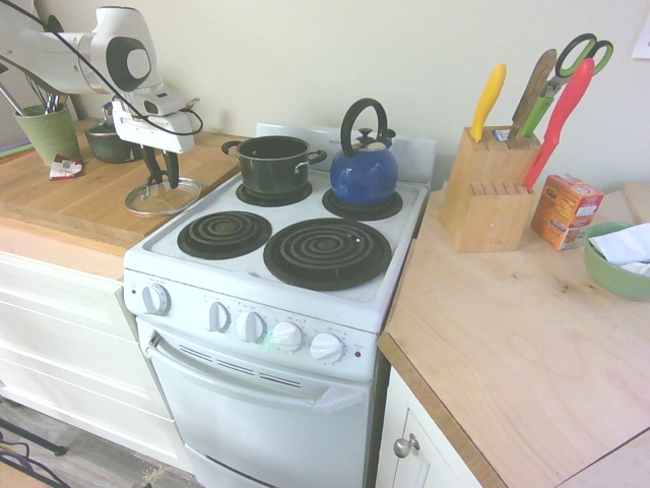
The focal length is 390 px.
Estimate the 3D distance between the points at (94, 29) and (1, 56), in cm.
14.1
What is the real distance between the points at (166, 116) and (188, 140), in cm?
6.0
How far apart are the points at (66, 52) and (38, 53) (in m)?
0.041
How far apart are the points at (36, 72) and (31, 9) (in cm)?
20.8
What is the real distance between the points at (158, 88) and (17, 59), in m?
0.225
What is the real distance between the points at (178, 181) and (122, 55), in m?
0.293
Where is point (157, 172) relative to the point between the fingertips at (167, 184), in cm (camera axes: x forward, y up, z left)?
-0.3, 2.7, 2.0
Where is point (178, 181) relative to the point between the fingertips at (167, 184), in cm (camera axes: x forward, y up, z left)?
-1.9, 0.4, -3.3
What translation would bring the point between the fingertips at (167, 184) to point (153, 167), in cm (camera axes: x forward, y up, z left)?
-1.6, 3.6, 2.3
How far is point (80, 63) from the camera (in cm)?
62.5
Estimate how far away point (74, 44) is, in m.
0.624
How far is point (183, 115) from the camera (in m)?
0.773
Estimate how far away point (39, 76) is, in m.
0.637
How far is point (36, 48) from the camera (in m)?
0.612
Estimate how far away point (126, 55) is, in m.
0.638
